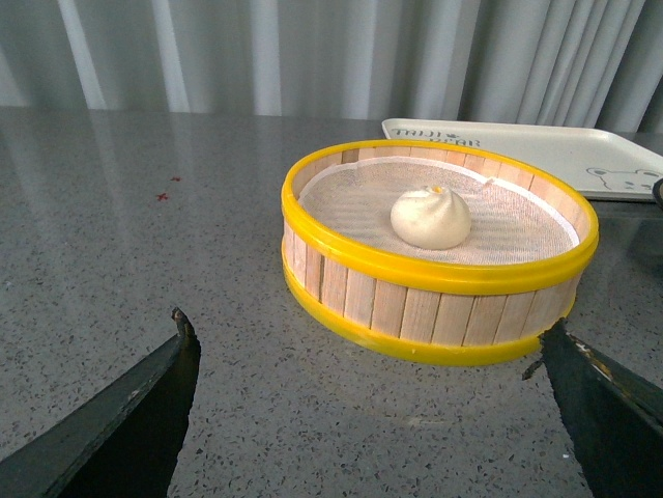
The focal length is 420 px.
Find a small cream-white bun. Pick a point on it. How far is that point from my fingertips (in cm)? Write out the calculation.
Where the fingertips would meet: pixel (367, 342), depth ~ 10.2 cm
Small cream-white bun: pixel (431, 218), depth ~ 28.2 cm
Forward = object depth - fingertip depth = 28.2 - 10.2 = 18.0 cm
Right of the fingertips ~ 6.0 cm
Down from the fingertips ~ -4.6 cm
Straight-line distance = sqrt(forward**2 + right**2 + down**2) = sqrt(18.0**2 + 6.0**2 + (-4.6)**2) = 19.5 cm
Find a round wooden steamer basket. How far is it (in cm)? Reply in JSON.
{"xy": [408, 308], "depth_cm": 22.2}
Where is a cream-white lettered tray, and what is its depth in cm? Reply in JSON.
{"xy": [597, 161], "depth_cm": 59.2}
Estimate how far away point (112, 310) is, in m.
0.268
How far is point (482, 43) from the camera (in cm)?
66.8
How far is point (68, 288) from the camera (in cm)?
28.5
